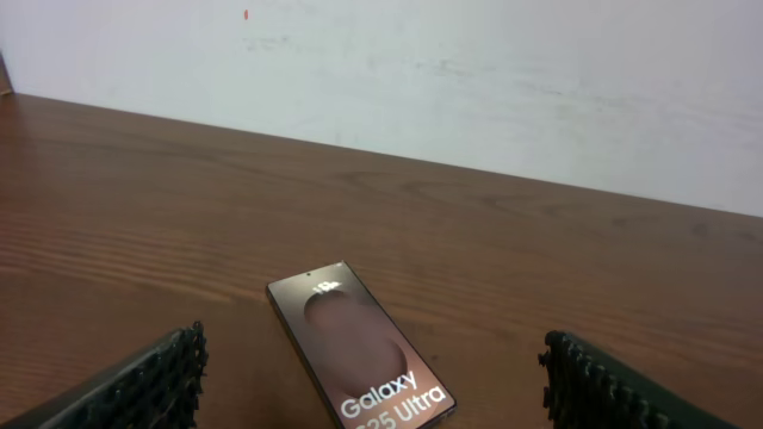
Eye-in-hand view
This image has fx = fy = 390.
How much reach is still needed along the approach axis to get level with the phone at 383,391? Looks like 4.3 inches.
